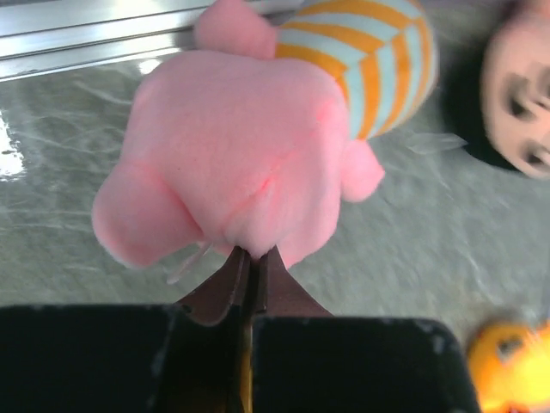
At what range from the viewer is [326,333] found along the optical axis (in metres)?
0.032

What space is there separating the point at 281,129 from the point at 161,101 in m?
0.046

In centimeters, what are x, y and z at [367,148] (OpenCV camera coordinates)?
(4.6, -3.0, 16.6)

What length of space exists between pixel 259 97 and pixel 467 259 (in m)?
0.356

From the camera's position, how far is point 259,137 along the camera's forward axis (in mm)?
117

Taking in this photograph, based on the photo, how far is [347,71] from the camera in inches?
5.57

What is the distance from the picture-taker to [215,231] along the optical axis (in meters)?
0.121

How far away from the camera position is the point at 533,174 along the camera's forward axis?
261 mm

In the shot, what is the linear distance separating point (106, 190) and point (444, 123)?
29.0 centimetres

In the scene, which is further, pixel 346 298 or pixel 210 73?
pixel 346 298

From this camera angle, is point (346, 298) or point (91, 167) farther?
point (346, 298)

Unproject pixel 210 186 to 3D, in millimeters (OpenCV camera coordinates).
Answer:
(-21, -8, 115)

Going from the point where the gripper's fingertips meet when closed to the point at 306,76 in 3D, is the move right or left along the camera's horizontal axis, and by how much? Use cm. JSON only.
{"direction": "right", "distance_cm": 1.8}

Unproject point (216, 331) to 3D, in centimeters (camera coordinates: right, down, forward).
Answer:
(-0.8, 1.7, 4.6)

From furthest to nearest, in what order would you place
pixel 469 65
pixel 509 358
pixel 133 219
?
pixel 509 358 > pixel 469 65 > pixel 133 219

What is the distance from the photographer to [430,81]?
0.174m

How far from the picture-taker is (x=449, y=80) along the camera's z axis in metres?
0.290

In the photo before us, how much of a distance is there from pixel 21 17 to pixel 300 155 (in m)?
0.157

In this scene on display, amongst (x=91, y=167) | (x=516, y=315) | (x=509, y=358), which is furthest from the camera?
(x=516, y=315)

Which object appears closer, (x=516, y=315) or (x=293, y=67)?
(x=293, y=67)

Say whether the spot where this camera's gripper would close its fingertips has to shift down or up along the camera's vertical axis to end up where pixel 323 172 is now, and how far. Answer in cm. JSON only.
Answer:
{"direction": "up", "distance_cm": 3.1}

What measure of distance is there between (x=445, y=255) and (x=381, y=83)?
0.271m

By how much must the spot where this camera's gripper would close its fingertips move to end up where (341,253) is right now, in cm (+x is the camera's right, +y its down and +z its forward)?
(6.5, 2.1, 14.6)

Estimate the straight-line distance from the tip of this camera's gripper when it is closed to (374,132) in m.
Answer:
0.079

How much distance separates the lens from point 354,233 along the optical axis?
0.968 ft

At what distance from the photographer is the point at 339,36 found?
14.3cm

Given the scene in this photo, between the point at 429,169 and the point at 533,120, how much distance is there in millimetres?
93
